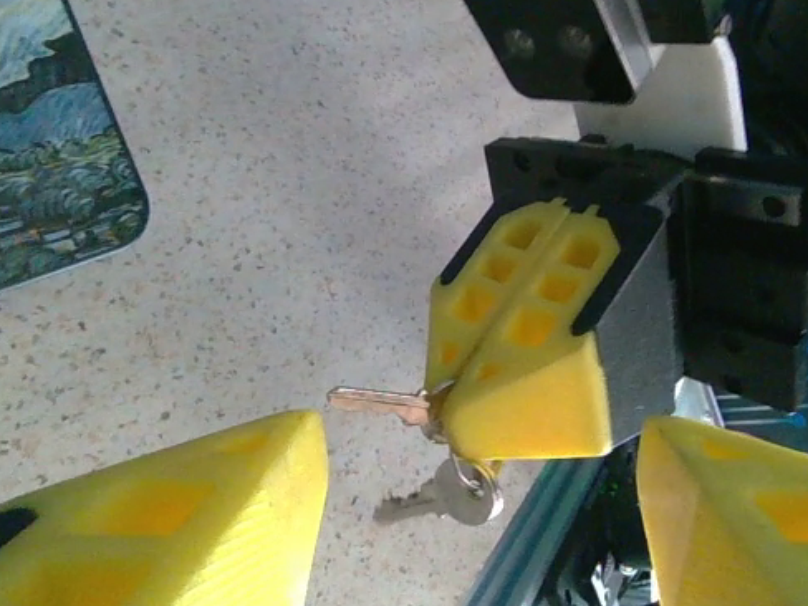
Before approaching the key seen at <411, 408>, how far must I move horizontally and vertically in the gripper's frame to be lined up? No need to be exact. left by 2 cm and down by 3 cm
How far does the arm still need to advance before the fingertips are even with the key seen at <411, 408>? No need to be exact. 4 cm
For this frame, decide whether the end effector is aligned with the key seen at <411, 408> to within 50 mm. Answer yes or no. yes
